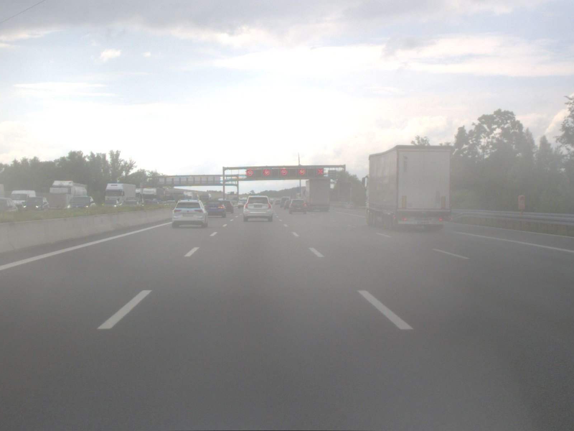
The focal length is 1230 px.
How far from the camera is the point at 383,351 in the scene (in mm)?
12221

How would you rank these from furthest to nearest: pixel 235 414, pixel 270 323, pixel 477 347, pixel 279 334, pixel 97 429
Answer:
pixel 270 323
pixel 279 334
pixel 477 347
pixel 235 414
pixel 97 429

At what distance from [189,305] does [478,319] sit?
4.09 metres

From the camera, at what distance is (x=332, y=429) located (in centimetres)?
813

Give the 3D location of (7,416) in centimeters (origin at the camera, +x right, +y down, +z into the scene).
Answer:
(-193, 137, 846)

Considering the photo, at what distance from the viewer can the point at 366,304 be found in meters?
17.6

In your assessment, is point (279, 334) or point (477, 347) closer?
point (477, 347)

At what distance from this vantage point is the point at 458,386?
9.93 m

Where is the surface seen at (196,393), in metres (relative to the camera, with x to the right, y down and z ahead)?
(-0.71, 1.37, 9.56)

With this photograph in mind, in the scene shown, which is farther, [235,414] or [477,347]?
[477,347]

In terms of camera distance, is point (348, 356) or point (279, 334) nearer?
point (348, 356)

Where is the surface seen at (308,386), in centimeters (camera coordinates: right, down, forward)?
(17, 136, 989)

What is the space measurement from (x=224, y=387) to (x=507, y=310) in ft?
25.6

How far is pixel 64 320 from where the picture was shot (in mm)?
15127

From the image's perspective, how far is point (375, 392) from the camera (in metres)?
9.61

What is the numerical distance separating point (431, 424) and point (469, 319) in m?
7.54

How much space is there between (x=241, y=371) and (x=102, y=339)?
2748 millimetres

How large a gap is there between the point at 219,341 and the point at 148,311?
161 inches

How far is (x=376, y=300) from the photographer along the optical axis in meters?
18.4

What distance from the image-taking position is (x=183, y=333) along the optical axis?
44.7 feet

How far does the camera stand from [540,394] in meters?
9.71

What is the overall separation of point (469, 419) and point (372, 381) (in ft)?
5.89

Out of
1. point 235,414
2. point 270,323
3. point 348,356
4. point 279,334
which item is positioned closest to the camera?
point 235,414
